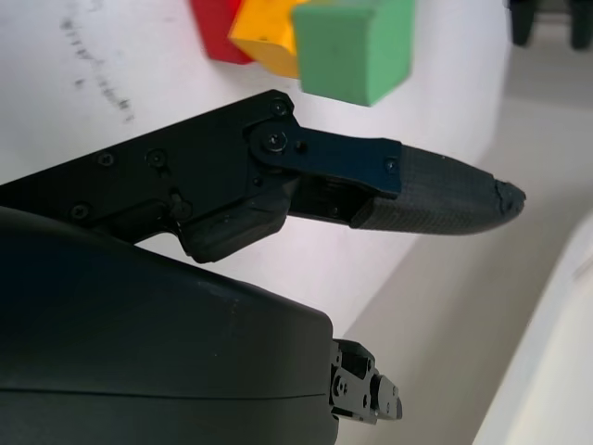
- lens-to-pixel x=339, y=261 distance: 564 mm
- which nearer pixel x=105, y=17 vs pixel x=201, y=58: Pixel x=105, y=17
- depth to pixel x=440, y=294: 816 mm
- camera depth of pixel x=429, y=417: 719 mm
- real distance pixel x=232, y=76 to pixel x=339, y=261: 341 mm
- depth difference (pixel x=232, y=76 farther than pixel x=62, y=36): 92 mm
